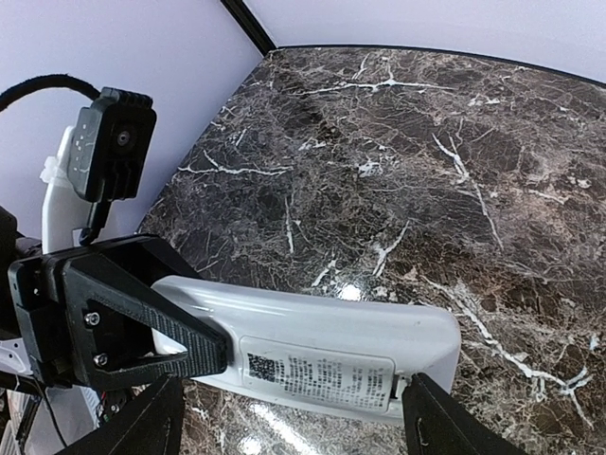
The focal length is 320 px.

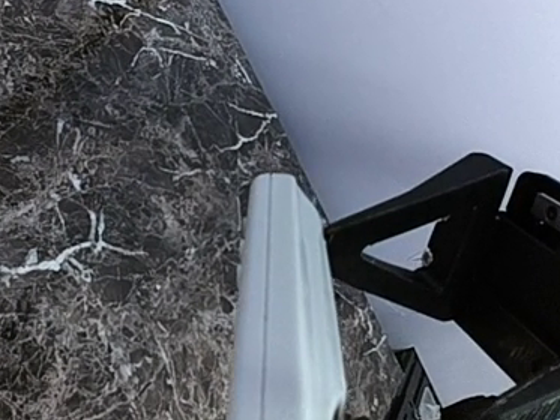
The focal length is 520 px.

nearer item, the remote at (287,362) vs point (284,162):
the remote at (287,362)
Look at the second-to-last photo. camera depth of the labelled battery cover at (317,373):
10.4 centimeters
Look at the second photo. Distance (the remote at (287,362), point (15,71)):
33.7 centimeters
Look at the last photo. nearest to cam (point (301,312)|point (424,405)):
point (301,312)
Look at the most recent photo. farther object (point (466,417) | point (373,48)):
point (373,48)
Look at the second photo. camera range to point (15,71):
33.3 centimeters
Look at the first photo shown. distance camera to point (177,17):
54.9 centimeters
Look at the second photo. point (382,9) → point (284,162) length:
26.3 centimeters
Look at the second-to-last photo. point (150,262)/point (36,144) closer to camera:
point (150,262)
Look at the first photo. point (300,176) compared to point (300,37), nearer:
point (300,176)
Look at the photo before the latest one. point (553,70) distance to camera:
31.9 centimeters
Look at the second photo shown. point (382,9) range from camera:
68.1 centimeters
